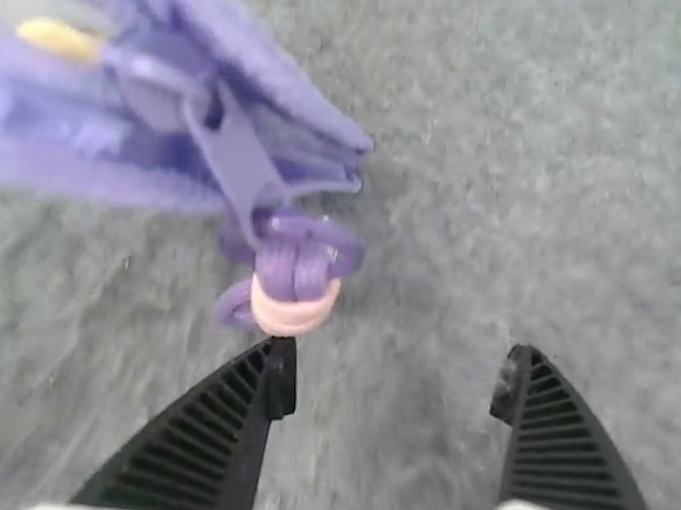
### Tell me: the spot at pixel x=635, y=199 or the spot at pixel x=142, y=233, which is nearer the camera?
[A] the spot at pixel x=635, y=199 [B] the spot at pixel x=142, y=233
[B]

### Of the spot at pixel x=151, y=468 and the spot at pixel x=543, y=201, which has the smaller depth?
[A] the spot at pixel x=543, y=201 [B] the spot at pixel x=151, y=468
[B]

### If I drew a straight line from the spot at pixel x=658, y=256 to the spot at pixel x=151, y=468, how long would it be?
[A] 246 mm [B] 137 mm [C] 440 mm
[A]

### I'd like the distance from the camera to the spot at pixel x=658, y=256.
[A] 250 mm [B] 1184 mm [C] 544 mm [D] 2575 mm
[A]

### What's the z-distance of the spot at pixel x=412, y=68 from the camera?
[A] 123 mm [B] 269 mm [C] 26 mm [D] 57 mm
[B]

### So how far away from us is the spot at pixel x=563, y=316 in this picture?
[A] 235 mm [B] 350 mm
[A]

